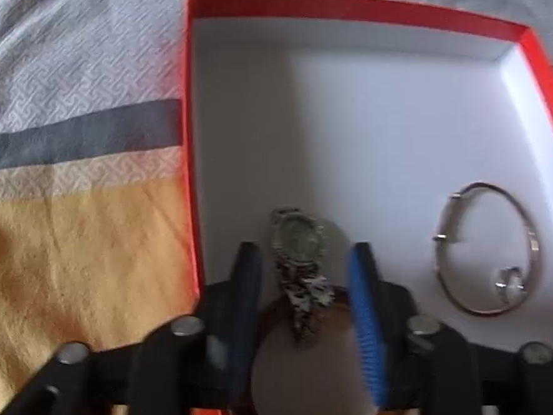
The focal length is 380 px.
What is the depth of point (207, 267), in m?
0.138
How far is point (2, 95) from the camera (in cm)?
14.2
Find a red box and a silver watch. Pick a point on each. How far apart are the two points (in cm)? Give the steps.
Red box: pixel (361, 7), depth ≈ 17.8 cm
Silver watch: pixel (302, 244), depth ≈ 15.0 cm
Offset in the image plane ≈ 11.1 cm
Depth offset = 17.8 - 15.0 = 2.8 cm
Distance = √(offset in the image plane² + depth offset²) = √(11.1² + 2.8²) = 11.4 cm
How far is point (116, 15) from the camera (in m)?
0.178
